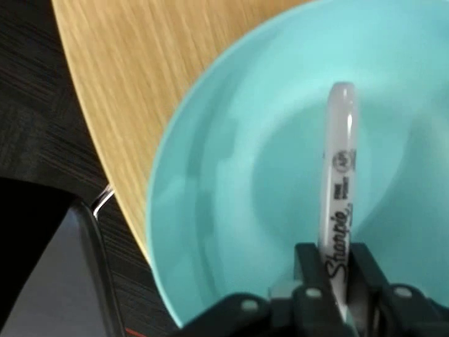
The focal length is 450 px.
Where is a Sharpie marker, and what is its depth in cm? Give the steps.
Location: (340, 166)
Endpoints: (322, 199), (352, 201)
Apparent span = sqrt((352 - 322)**2 + (201 - 199)**2) = 30 px
True span ~ 1.0 cm
Distance = focal length * true span / apparent span = 450 * 1.0 / 30 = 15.0 cm
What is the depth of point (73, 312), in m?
0.537
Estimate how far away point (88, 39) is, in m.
0.209
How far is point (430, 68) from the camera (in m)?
0.189
